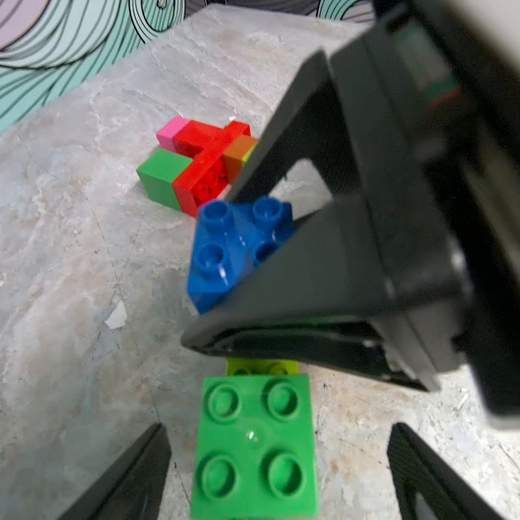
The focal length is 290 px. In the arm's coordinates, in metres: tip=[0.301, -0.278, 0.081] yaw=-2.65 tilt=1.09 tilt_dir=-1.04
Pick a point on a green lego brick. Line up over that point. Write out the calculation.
Green lego brick: at (255, 445)
Going straight down, the gripper lands at: (278, 430)
Error right in the image ≈ -0.007 m
Error up in the image ≈ -0.004 m
Image right, in the arm's axes = (cos(yaw), sin(yaw)) = (cos(-2.65), sin(-2.65)) = (-0.882, -0.472)
Image up, in the arm's axes = (-sin(yaw), cos(yaw)) = (0.472, -0.882)
Move = error right · image right + error up · image up = -0.007 · (-0.882, -0.472) + (-0.004) · (0.472, -0.882) = (0.004, 0.007) m
New position = tip + move = (0.301, -0.278) + (0.004, 0.007) = (0.305, -0.271) m
Distance to move = √(0.004² + 0.007²) = 0.008 m
Lined up to begin with (within 0.02 m)? 0.008 < 0.02, so yes
